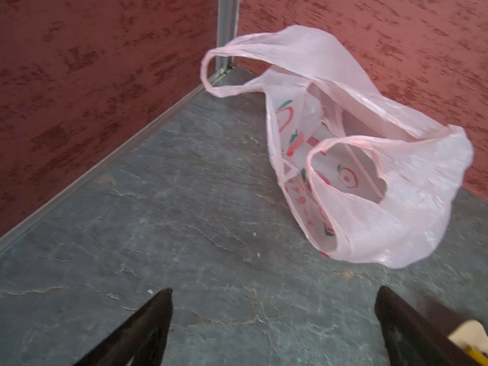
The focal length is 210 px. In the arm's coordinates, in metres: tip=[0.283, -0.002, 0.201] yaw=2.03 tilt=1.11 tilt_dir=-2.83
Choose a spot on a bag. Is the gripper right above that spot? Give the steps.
Bag: at (357, 177)
Where the gripper would land: (228, 326)
Gap right in the image ≈ 0.241 m
Gap up in the image ≈ 0.249 m
Image right, in the arm's axes = (cos(yaw), sin(yaw)) = (cos(2.03), sin(2.03)) = (-0.443, 0.896)
Image up, in the arm's axes = (-sin(yaw), cos(yaw)) = (-0.896, -0.443)
Move = gap right * image right + gap up * image up = 0.241 * (-0.443, 0.896) + 0.249 * (-0.896, -0.443) = (-0.330, 0.106) m
Goal = tip + move = (0.283, -0.002) + (-0.330, 0.106) = (-0.047, 0.104) m
Distance to move = sqrt((-0.330)^2 + 0.106^2) = 0.347 m
Lined up (within 0.02 m)? 0.347 >= 0.02, so no
